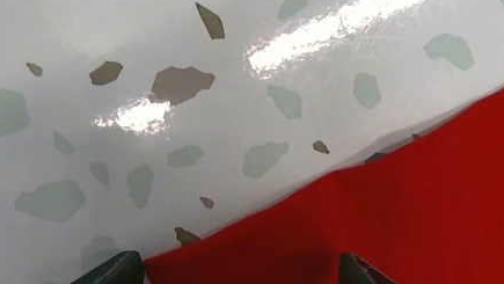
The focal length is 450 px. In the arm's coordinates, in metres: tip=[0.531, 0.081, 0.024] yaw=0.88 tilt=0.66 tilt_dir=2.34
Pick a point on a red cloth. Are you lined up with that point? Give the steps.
Red cloth: pixel (494, 216)
Going straight down, the gripper lands at: (237, 252)
Error right in the picture: about 0.094 m
Error up in the picture: about 0.010 m
Picture right, in the arm's axes = (cos(yaw), sin(yaw)) = (cos(0.88), sin(0.88)) = (0.637, 0.771)
Picture up, in the arm's axes = (-sin(yaw), cos(yaw)) = (-0.771, 0.637)
Move = error right * picture right + error up * picture up = 0.094 * (0.637, 0.771) + 0.010 * (-0.771, 0.637) = (0.052, 0.079) m
Target = tip + move = (0.531, 0.081) + (0.052, 0.079) = (0.583, 0.160) m
Length of the move = sqrt(0.052^2 + 0.079^2) = 0.095 m
Lined up (within 0.02 m)? 0.095 >= 0.02, so no
